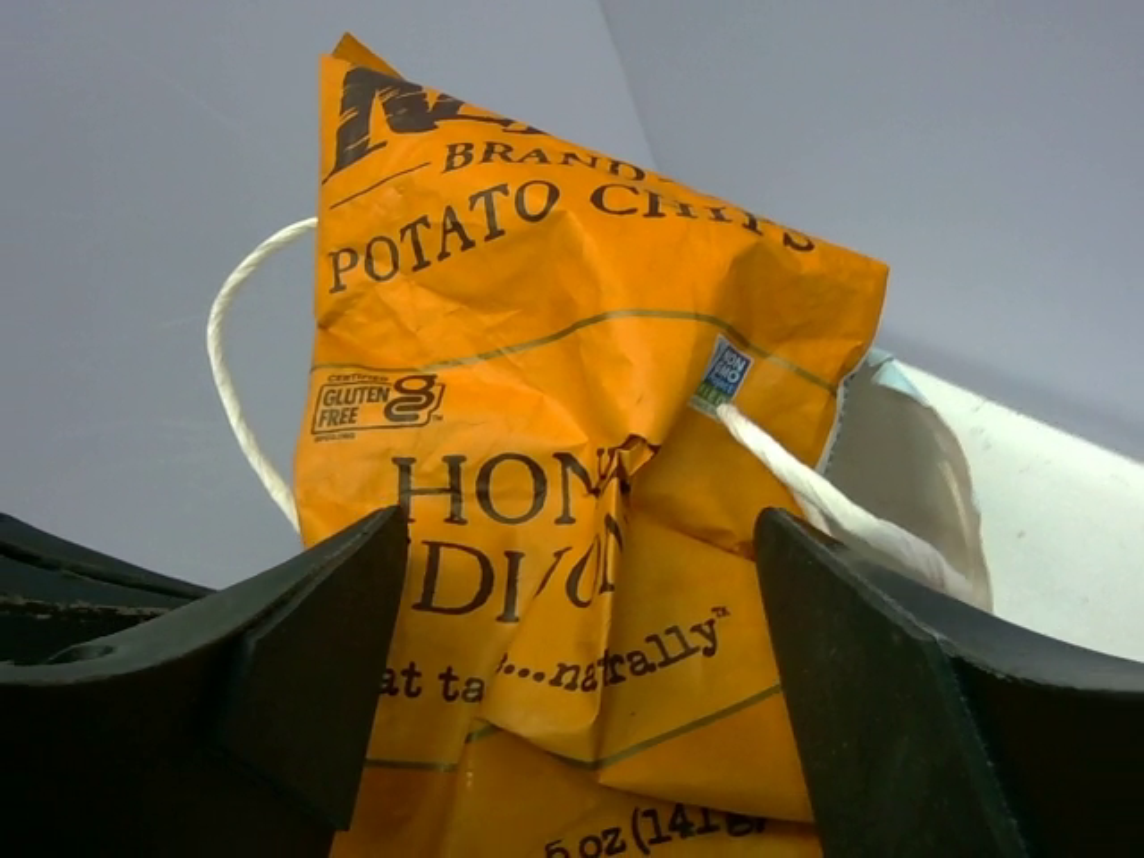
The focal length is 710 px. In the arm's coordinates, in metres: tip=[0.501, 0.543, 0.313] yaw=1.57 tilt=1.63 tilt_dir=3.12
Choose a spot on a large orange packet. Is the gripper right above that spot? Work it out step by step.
Large orange packet: pixel (474, 249)
Spot straight below the gripper: (579, 524)
Gap right in the picture ≈ -0.007 m
Gap up in the picture ≈ 0.044 m
Picture right, in the arm's axes = (cos(yaw), sin(yaw)) = (cos(1.57), sin(1.57)) = (0.001, 1.000)
Picture up, in the arm's axes = (-sin(yaw), cos(yaw)) = (-1.000, 0.001)
Move = gap right × picture right + gap up × picture up = -0.007 × (0.001, 1.000) + 0.044 × (-1.000, 0.001) = (-0.044, -0.007) m
Target = tip + move = (0.501, 0.543) + (-0.044, -0.007) = (0.457, 0.536) m
Distance to move = √((-0.044)² + (-0.007)²) = 0.045 m
Lined up (within 0.02 m)? 0.045 ≥ 0.02, so no
